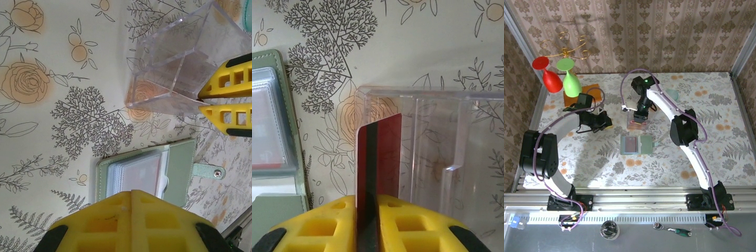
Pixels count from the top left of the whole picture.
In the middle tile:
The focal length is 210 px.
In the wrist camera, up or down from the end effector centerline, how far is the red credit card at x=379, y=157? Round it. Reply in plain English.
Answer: 2 cm up in the wrist view.
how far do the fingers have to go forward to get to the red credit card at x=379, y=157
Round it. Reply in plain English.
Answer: Close to 1 cm.
